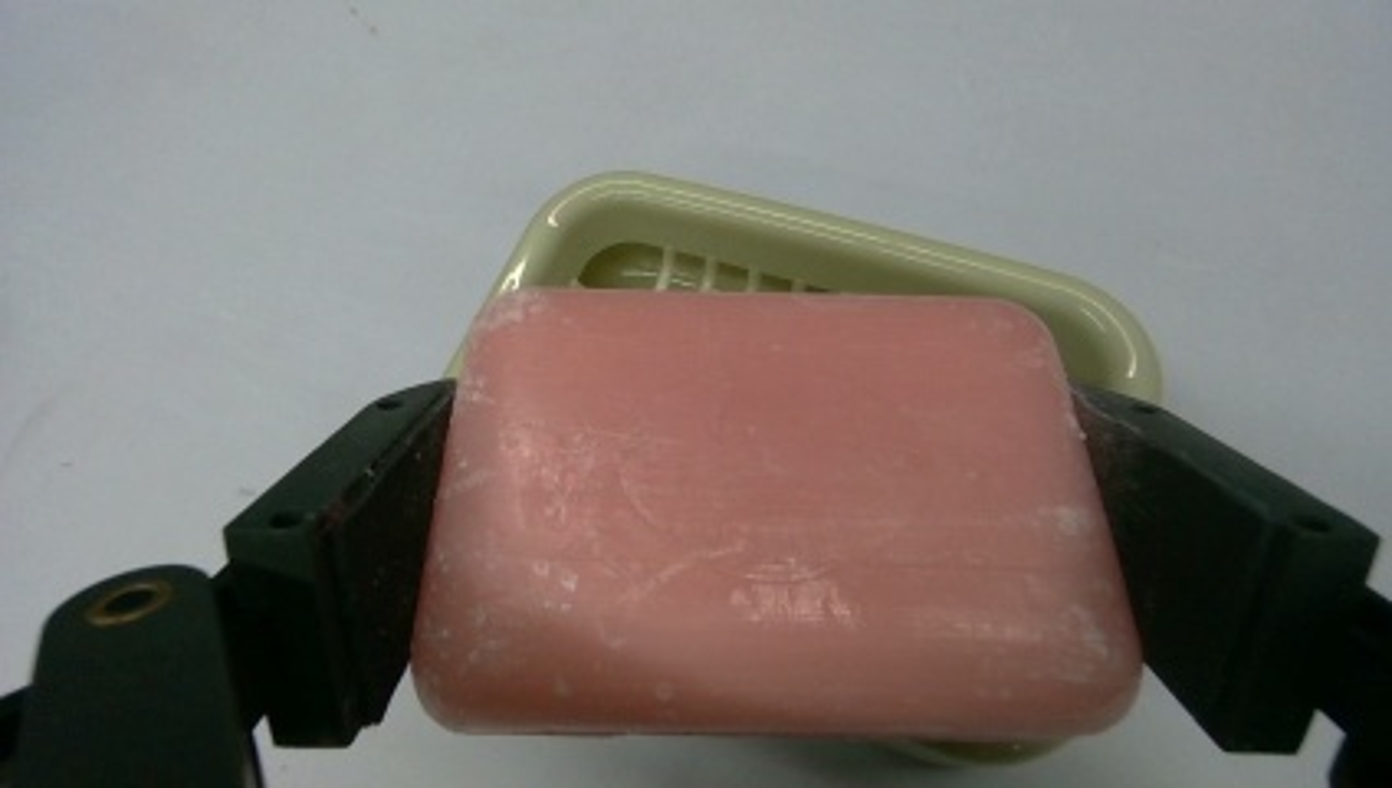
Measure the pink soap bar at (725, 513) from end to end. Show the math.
Actual size ≈ 7.1 cm
Edges: (437, 508), (1103, 521)
Size in pixels = √((1103 - 437)² + (521 - 508)²) = 666 px
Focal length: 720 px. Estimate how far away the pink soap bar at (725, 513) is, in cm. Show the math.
Depth = focal length · actual size / size in pixels = 720 · 7.1 / 666 = 7.7 cm
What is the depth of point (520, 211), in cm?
19.3
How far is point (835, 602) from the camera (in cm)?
6.8
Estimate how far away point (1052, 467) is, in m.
0.077
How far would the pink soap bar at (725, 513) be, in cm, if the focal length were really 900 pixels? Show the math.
Depth = focal length · actual size / size in pixels = 900 · 7.1 / 666 = 9.6 cm
